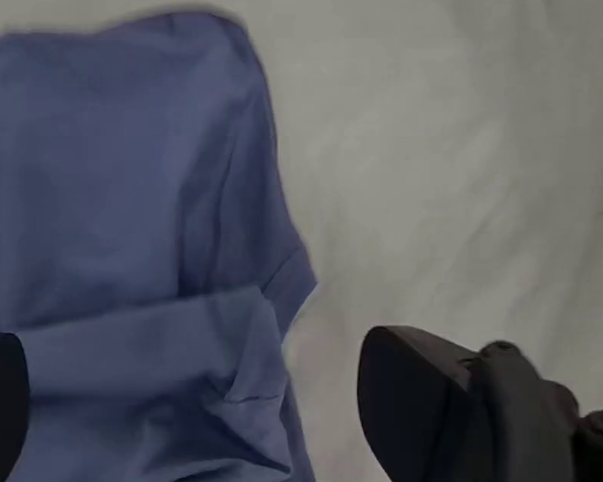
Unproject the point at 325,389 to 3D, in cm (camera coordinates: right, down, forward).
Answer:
(1.2, 6.6, 19.0)

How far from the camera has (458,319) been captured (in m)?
0.21

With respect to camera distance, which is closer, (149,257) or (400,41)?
(149,257)

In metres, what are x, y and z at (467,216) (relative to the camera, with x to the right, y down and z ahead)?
(0.093, -0.010, 0.236)

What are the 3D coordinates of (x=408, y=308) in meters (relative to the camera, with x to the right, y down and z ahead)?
(0.052, 0.034, 0.211)

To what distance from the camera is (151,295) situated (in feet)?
0.63

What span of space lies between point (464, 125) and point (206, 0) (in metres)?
0.20

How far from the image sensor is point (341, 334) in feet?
0.66

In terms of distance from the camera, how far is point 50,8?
256mm

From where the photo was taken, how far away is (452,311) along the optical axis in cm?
21.3

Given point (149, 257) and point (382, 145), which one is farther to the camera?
point (382, 145)

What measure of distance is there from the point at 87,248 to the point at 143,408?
0.08 m

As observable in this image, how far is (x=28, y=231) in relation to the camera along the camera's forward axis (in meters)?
0.19

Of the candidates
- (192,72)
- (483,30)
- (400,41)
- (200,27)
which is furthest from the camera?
(483,30)

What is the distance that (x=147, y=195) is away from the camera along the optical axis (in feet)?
0.68

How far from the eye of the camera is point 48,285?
0.19 m

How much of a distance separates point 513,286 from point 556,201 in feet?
0.23

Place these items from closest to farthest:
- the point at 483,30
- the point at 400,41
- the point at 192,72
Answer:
1. the point at 192,72
2. the point at 400,41
3. the point at 483,30

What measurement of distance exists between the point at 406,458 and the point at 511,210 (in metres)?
0.19

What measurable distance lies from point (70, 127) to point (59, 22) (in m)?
0.12

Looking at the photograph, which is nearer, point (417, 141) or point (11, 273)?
point (11, 273)

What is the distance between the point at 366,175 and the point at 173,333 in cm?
13.0

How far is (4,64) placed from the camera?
204 mm
